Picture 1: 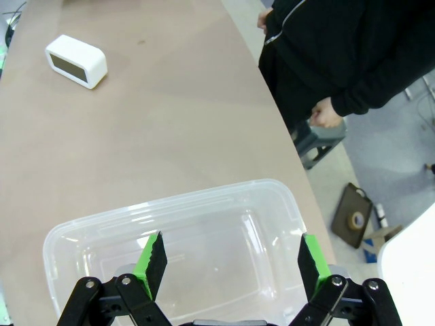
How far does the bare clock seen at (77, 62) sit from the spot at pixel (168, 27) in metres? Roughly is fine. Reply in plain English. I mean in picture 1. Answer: Straight-line distance, the spot at pixel (168, 27) to the bare clock seen at (77, 62): 0.25 metres.
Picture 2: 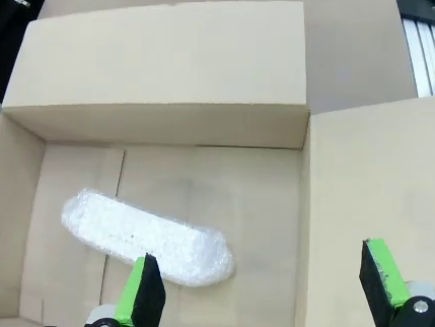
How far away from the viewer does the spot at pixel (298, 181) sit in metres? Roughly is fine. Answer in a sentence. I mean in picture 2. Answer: Along the camera's viewing axis, the spot at pixel (298, 181) is 0.40 metres out.
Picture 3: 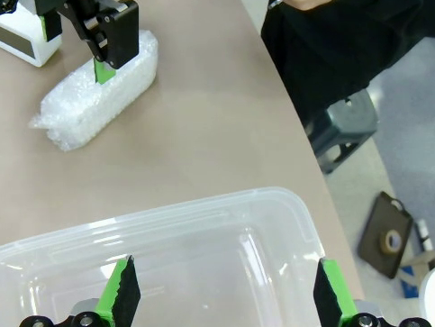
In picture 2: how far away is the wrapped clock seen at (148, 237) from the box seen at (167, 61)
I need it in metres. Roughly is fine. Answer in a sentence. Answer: The direct distance between the box seen at (167, 61) and the wrapped clock seen at (148, 237) works out to 0.17 metres.
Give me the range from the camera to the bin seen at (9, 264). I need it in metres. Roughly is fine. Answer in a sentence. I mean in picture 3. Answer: Seen from the camera, the bin seen at (9, 264) lies at a depth of 0.25 metres.
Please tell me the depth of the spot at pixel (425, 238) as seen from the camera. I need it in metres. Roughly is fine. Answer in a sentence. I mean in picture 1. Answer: The distance from the camera to the spot at pixel (425, 238) is 0.49 metres.
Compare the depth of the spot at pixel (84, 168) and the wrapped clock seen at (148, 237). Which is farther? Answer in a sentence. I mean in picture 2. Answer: From the camera's viewpoint, the farther of the spot at pixel (84, 168) and the wrapped clock seen at (148, 237) is the spot at pixel (84, 168).
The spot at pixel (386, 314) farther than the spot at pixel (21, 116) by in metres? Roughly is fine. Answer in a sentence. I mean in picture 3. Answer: Measured from the camera, the spot at pixel (386, 314) sits behind the spot at pixel (21, 116) by 0.97 metres.
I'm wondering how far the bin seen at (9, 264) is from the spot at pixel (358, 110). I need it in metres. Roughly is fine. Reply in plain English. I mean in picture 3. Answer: Straight-line distance, the spot at pixel (358, 110) to the bin seen at (9, 264): 1.22 metres.
